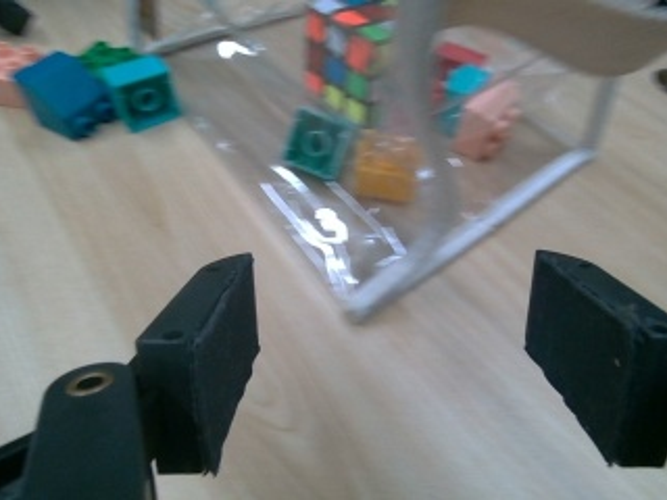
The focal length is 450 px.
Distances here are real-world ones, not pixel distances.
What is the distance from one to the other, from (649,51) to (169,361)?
0.13 metres

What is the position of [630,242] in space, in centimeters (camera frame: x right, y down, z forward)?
(16.5, -0.4, 24.3)

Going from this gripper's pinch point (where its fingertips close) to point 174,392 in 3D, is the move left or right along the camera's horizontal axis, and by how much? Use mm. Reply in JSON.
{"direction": "left", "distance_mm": 37}

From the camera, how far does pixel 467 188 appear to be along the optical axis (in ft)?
0.85

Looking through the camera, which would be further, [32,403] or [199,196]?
[199,196]

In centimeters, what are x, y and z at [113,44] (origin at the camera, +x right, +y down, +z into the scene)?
(-15.5, -14.5, 32.6)

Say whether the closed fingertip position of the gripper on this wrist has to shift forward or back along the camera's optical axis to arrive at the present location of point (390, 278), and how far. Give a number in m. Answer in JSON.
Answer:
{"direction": "forward", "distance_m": 0.088}

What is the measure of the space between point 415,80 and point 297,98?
0.678 ft

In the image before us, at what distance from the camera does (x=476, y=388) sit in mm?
189

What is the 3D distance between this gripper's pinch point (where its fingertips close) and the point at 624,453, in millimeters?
59

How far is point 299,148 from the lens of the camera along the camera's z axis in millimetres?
251

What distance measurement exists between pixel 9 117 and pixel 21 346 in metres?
0.15

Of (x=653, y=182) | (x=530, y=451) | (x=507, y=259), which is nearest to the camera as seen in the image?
(x=530, y=451)

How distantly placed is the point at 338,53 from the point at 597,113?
0.517 ft

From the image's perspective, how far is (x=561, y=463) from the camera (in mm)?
173

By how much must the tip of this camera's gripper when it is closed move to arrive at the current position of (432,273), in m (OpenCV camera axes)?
(0.035, 0.005, 0.111)

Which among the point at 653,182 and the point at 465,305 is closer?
the point at 465,305

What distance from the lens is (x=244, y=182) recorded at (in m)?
0.25

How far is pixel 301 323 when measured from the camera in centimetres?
20.3

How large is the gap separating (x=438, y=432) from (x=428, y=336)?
4.2 centimetres

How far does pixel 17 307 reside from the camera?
7.85 inches

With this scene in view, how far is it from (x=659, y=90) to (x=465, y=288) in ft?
0.88

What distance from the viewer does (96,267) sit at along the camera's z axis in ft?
0.70

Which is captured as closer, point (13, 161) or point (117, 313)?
point (117, 313)

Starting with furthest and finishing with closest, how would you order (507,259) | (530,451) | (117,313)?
(507,259) → (117,313) → (530,451)

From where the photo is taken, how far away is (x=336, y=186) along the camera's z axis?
0.25 metres

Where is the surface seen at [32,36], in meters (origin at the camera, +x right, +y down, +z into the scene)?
(-0.209, -0.149, 0.325)
